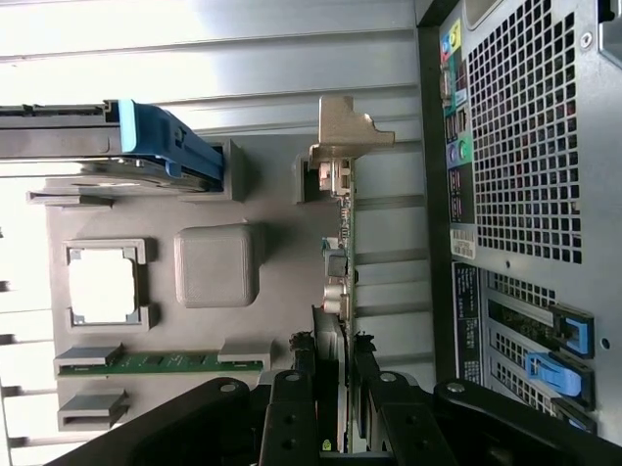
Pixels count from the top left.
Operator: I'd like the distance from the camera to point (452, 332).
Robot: Roughly 27.3 centimetres from the viewpoint.
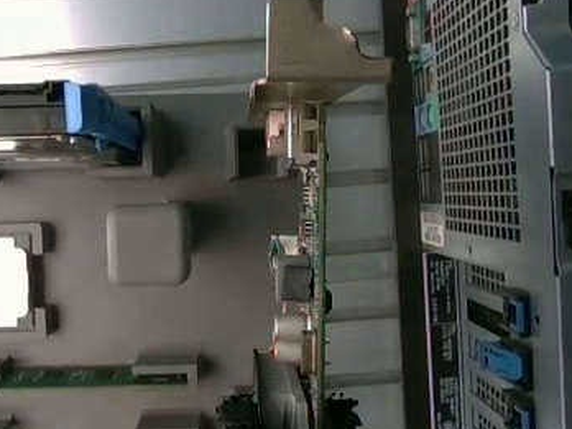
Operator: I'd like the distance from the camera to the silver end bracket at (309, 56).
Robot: Roughly 13.6 centimetres from the viewpoint.
